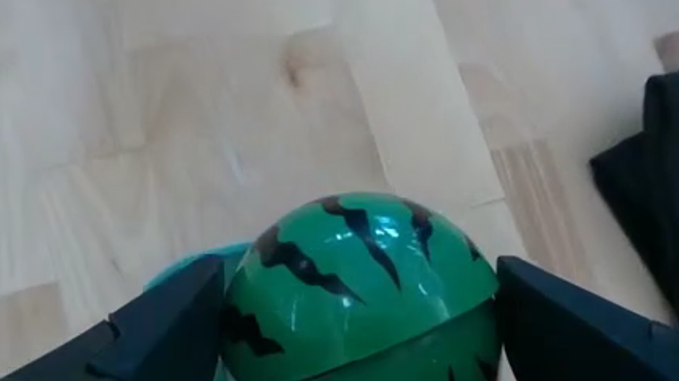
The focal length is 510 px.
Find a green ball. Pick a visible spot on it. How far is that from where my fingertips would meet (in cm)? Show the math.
Where the fingertips would meet: pixel (369, 285), depth ≈ 11.0 cm
Green ball: pixel (361, 341), depth ≈ 7.8 cm
Ahead = object depth - fingertip depth = 7.8 - 11.0 = -3.2 cm
Right of the fingertips ≈ -0.4 cm
Down from the fingertips ≈ 0.3 cm
Distance = sqrt(ahead^2 + right^2 + down^2) = sqrt((-3.2)^2 + (-0.4)^2 + 0.3^2) = 3.2 cm
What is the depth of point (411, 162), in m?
0.205
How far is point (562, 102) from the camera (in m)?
0.212
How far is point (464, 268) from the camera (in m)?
0.088
